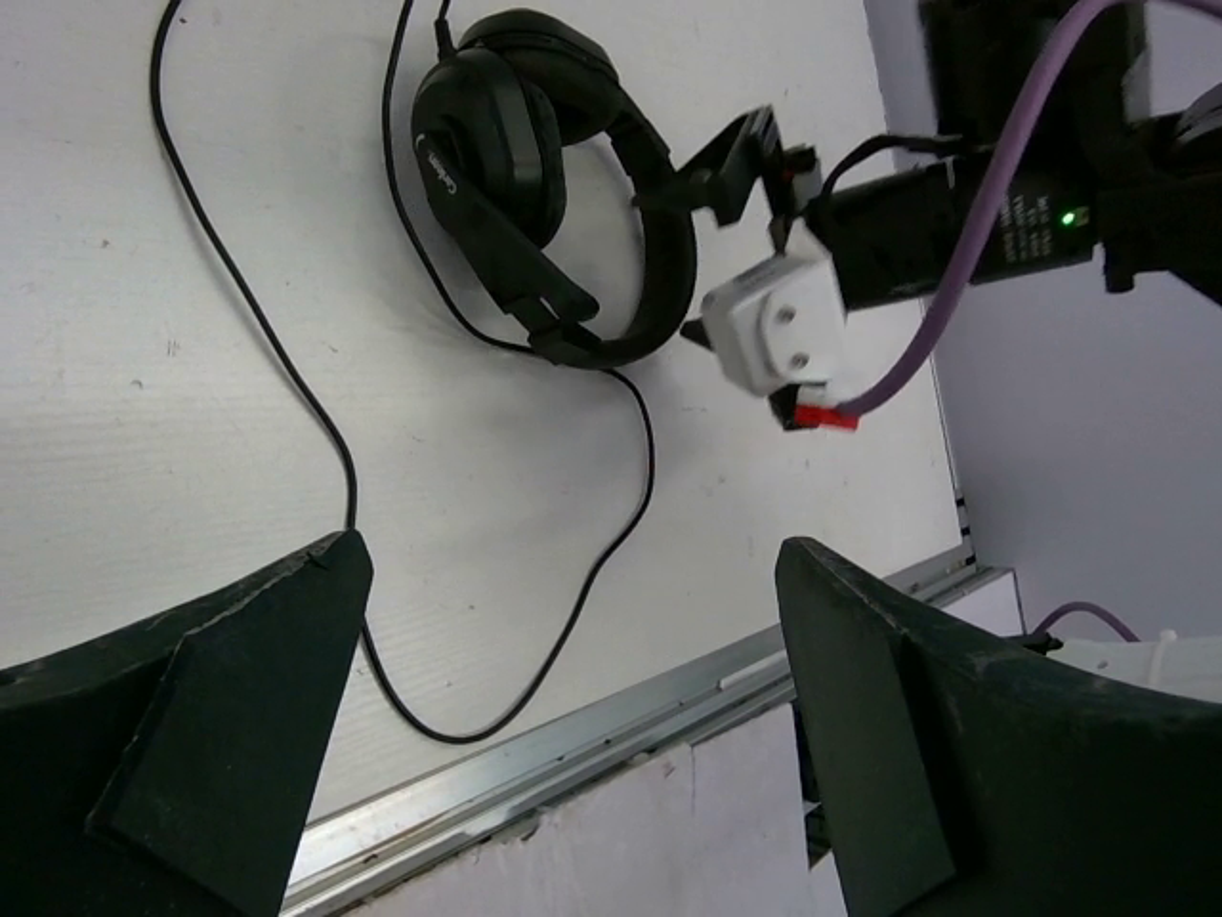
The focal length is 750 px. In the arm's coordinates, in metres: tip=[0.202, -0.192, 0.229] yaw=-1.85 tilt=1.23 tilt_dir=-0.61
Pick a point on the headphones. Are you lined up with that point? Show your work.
Headphones: pixel (524, 90)
Spot straight below the gripper: (241, 587)
Offset right in the image ≈ 0.075 m
Offset up in the image ≈ 0.222 m
Image right, in the arm's axes = (cos(yaw), sin(yaw)) = (cos(-1.85), sin(-1.85)) = (-0.276, -0.961)
Image up, in the arm's axes = (-sin(yaw), cos(yaw)) = (0.961, -0.276)
Move = offset right × image right + offset up × image up = 0.075 × (-0.276, -0.961) + 0.222 × (0.961, -0.276) = (0.193, -0.133) m
Target = tip + move = (0.202, -0.192) + (0.193, -0.133) = (0.395, -0.325) m
Distance to move = √(0.193² + (-0.133)²) = 0.234 m
Lined up (within 0.02 m)? 0.234 ≥ 0.02, so no
